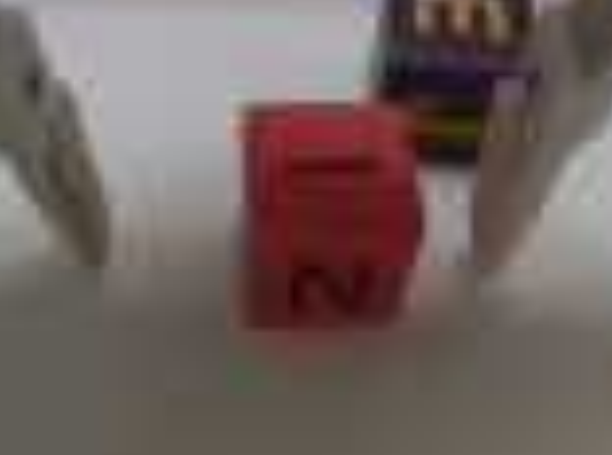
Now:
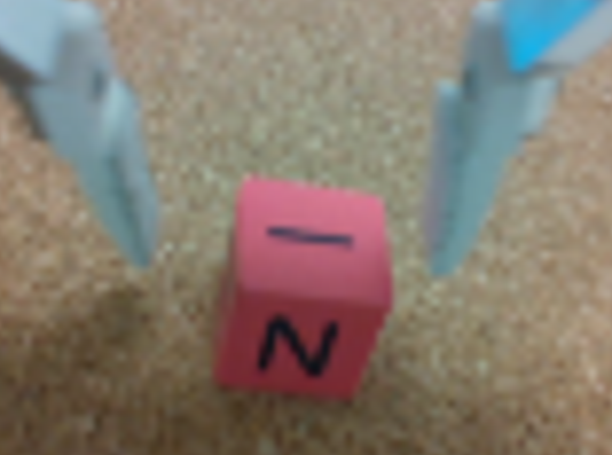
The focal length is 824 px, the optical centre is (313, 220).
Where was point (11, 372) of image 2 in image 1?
out of view
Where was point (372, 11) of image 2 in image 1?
out of view
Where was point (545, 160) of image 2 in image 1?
out of view
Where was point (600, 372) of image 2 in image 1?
out of view
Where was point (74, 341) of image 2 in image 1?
out of view
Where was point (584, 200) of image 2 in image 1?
out of view
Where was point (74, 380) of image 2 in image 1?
out of view
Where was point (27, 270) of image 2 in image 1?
out of view
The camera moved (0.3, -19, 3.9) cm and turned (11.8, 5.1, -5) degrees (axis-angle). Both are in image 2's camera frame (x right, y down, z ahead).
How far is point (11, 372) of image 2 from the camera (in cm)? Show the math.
Match in image 1: out of view, so can't triangulate
Depth ≈ 18.4 cm
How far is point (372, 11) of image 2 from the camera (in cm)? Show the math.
Match in image 1: out of view, so can't triangulate
Depth ≈ 32.5 cm
